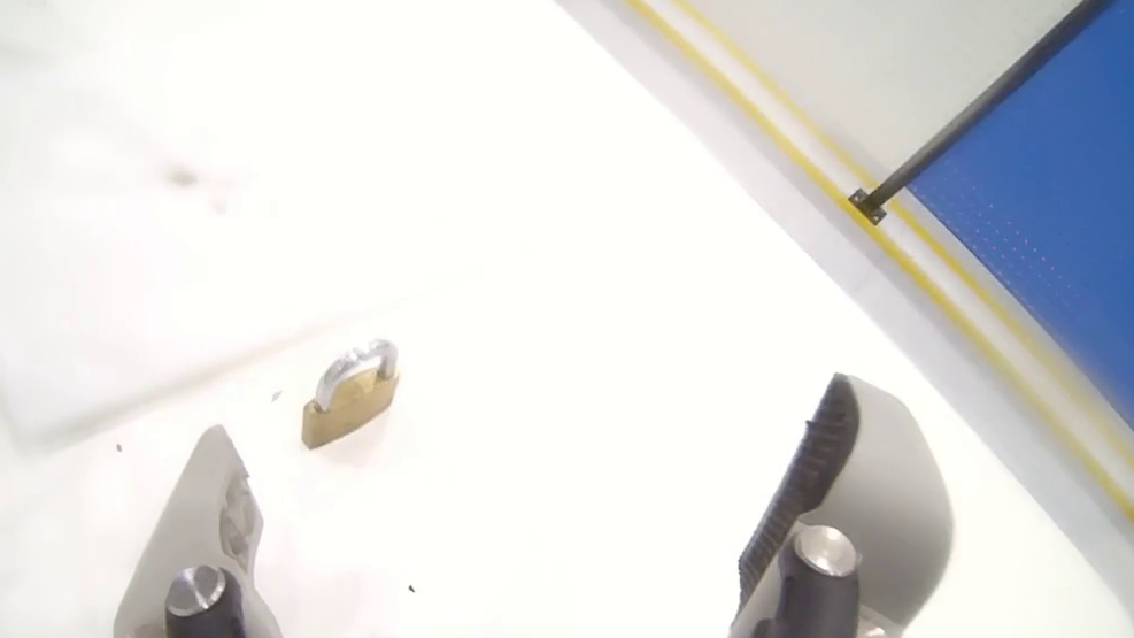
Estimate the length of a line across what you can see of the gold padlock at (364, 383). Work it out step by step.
True size ≈ 4.8 cm
Endpoints: (302, 421), (398, 363)
Size in pixels = √((398 − 302)² + (421 − 363)²) = 112 px
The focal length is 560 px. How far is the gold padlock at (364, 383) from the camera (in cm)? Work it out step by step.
Distance from the camera = focal length × true size / size in pixels = 560 × 4.8 / 112 = 24.0 cm
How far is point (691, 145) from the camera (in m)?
0.489
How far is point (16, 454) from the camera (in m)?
0.205
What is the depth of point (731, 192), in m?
0.477
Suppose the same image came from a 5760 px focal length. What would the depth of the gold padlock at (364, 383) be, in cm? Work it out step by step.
Distance from the camera = focal length × true size / size in pixels = 5760 × 4.8 / 112 = 246.9 cm
